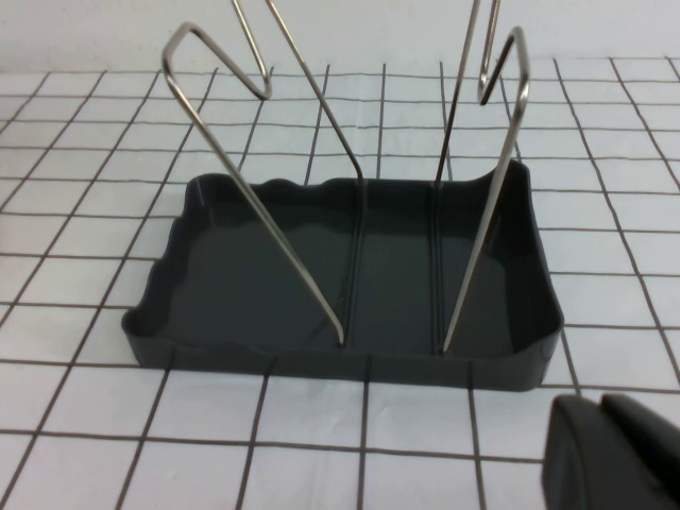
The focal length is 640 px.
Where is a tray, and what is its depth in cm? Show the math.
Position in the image: (267, 276)
Endpoints: (164, 253), (550, 278)
Apparent span = √((550 - 164)² + (278 - 253)²) = 387 px
Actual span ≈ 22.0 cm
Depth = focal length · actual span / apparent span = 640 · 22.0 / 387 = 36.4 cm
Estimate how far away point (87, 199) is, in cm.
43.0
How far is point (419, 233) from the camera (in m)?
0.405
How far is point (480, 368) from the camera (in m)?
0.303
